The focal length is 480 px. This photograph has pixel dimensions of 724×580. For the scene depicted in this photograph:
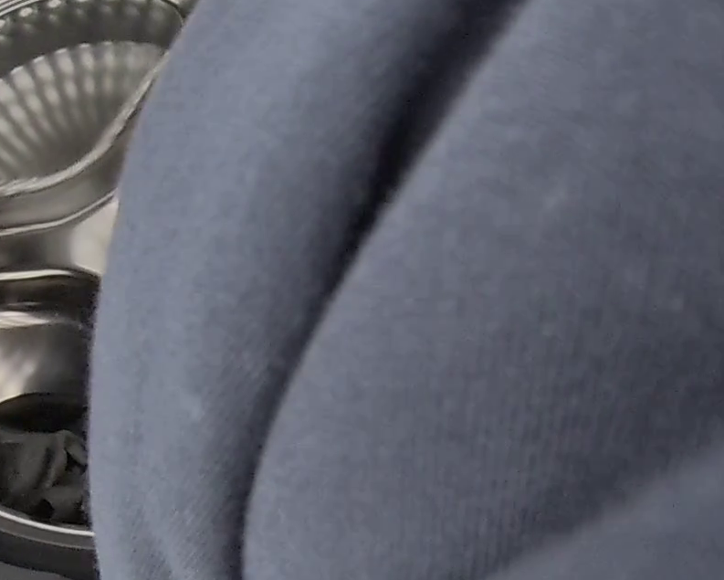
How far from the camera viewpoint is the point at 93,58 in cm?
36.9

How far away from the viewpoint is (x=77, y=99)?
0.364m

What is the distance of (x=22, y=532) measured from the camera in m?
0.155

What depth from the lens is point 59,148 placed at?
0.357m

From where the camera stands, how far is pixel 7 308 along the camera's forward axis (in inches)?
13.51

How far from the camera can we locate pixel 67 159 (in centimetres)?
35.8

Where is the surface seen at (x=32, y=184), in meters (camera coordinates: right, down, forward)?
(-0.259, -0.099, 0.344)

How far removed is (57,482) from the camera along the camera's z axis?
0.725 feet

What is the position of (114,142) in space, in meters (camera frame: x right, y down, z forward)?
(-0.199, -0.129, 0.373)

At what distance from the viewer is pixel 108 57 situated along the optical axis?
0.374 meters

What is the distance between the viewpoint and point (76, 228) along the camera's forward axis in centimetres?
35.9
